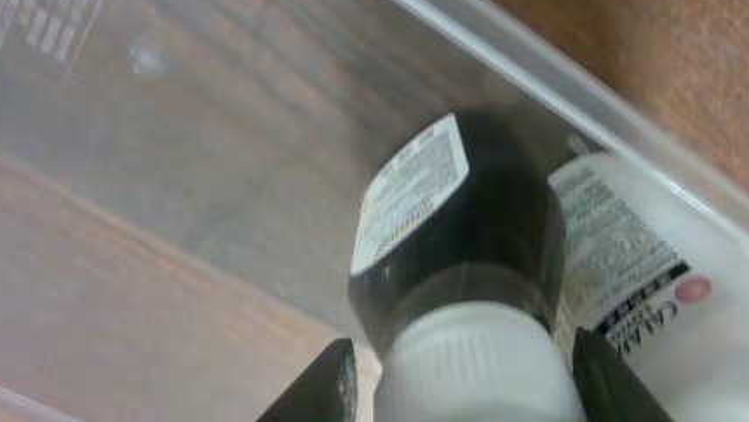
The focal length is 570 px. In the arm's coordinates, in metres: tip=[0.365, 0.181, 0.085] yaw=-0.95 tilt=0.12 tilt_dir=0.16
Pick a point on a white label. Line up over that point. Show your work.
White label: pixel (418, 180)
Where the gripper would land: (428, 178)
Gap right in the image ≈ -0.003 m
Gap up in the image ≈ 0.017 m
Image right, in the arm's axes = (cos(yaw), sin(yaw)) = (cos(-0.95), sin(-0.95)) = (0.582, -0.813)
Image up, in the arm's axes = (-sin(yaw), cos(yaw)) = (0.813, 0.582)
Move = gap right · image right + gap up · image up = -0.003 · (0.582, -0.813) + 0.017 · (0.813, 0.582) = (0.012, 0.012) m
Goal = tip + move = (0.365, 0.181) + (0.012, 0.012) = (0.377, 0.193) m
Length of the move = √(0.012² + 0.012²) = 0.017 m
Lined up already (within 0.02 m)? 0.017 < 0.02, so yes
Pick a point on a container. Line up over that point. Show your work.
Container: pixel (182, 42)
Where the gripper would land: (428, 178)
Gap right in the image ≈ -0.073 m
Gap up in the image ≈ 0.044 m
Image right, in the arm's axes = (cos(yaw), sin(yaw)) = (cos(-0.95), sin(-0.95)) = (0.582, -0.813)
Image up, in the arm's axes = (-sin(yaw), cos(yaw)) = (0.813, 0.582)
Move = gap right · image right + gap up · image up = -0.073 · (0.582, -0.813) + 0.044 · (0.813, 0.582) = (-0.007, 0.085) m
Goal = tip + move = (0.365, 0.181) + (-0.007, 0.085) = (0.358, 0.266) m
Length of the move = √((-0.007)² + 0.085²) = 0.085 m
Lined up already (within 0.02 m)? 0.085 ≥ 0.02, so no
